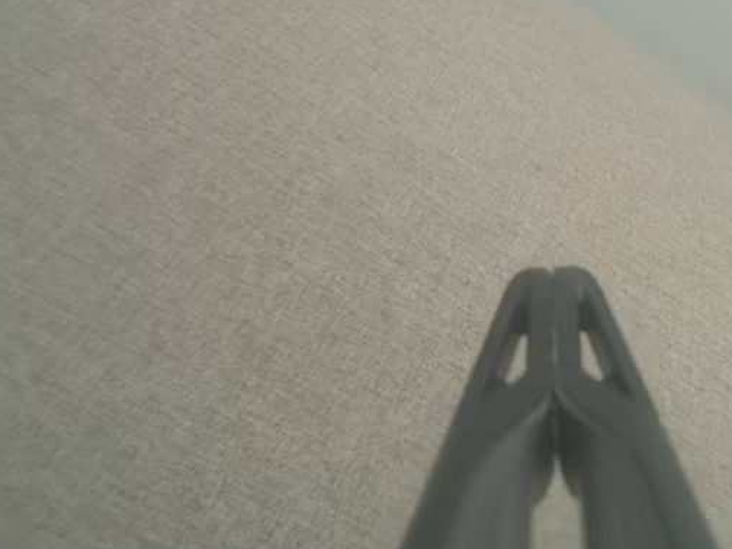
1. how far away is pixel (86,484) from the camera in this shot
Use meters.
0.179 meters.
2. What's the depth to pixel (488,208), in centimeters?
26.5 centimeters.
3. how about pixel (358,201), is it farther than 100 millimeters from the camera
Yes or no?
Yes.
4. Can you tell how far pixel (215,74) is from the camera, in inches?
10.0 inches.
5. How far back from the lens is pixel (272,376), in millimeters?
202 millimeters.
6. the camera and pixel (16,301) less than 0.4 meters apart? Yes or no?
Yes.
